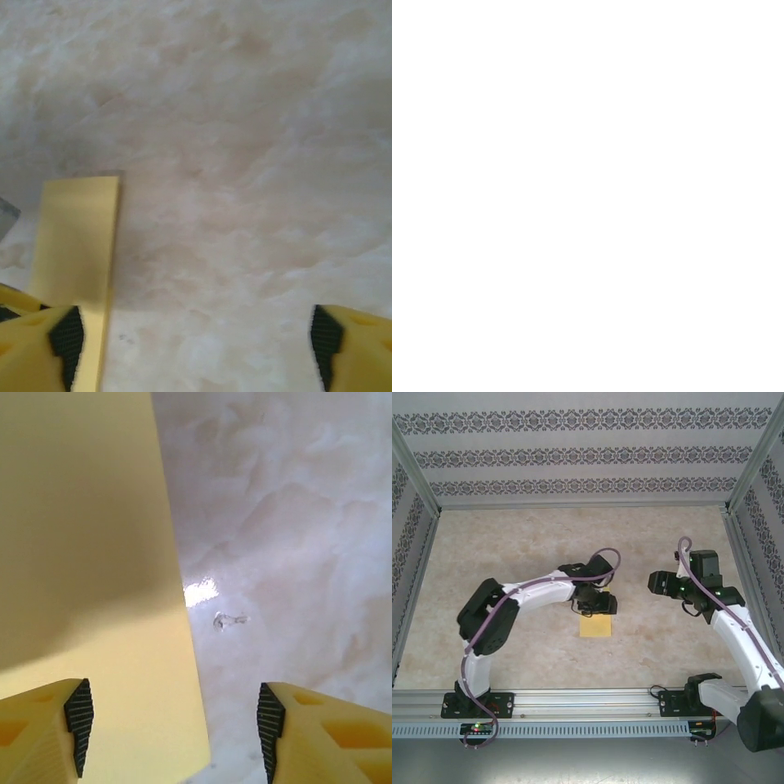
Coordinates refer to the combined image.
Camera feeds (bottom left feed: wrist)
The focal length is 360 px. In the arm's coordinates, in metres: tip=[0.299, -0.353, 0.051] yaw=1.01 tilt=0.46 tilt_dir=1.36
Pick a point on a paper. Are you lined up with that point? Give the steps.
Paper: at (22, 507)
Spot straight below the gripper: (133, 641)
Gap right in the picture ≈ -0.031 m
Gap up in the picture ≈ 0.047 m
Picture right, in the arm's axes = (cos(yaw), sin(yaw)) = (cos(1.01), sin(1.01)) = (0.532, 0.847)
Picture up, in the arm's axes = (-sin(yaw), cos(yaw)) = (-0.847, 0.532)
Move = gap right × picture right + gap up × picture up = -0.031 × (0.532, 0.847) + 0.047 × (-0.847, 0.532) = (-0.056, -0.001) m
Target = tip + move = (0.299, -0.353) + (-0.056, -0.001) = (0.243, -0.354) m
Length of the move = √((-0.056)² + (-0.001)²) = 0.056 m
Lined up (within 0.02 m)? 0.056 ≥ 0.02, so no
